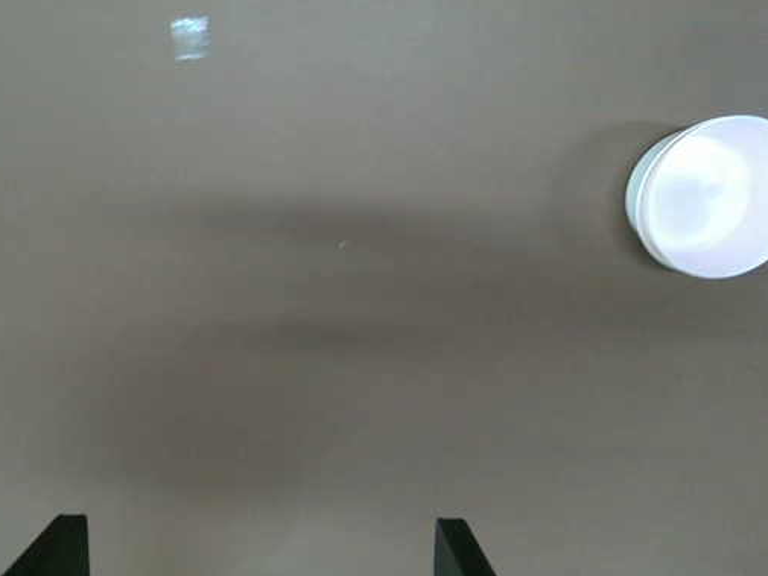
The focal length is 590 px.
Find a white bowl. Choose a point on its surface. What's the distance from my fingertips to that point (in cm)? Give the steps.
Where the fingertips would meet: at (264, 530), depth ≈ 16.4 cm
White bowl: at (703, 201), depth ≈ 47.6 cm
Forward = object depth − fingertip depth = 47.6 − 16.4 = 31.2 cm
Right of the fingertips ≈ 33.8 cm
Down from the fingertips ≈ -14.9 cm
Straight-line distance = √(forward² + right² + down²) = √(31.2² + 33.8² + (-14.9)²) = 48.4 cm
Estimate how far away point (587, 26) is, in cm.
45.0
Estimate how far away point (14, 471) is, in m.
0.621
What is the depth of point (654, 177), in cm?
43.9
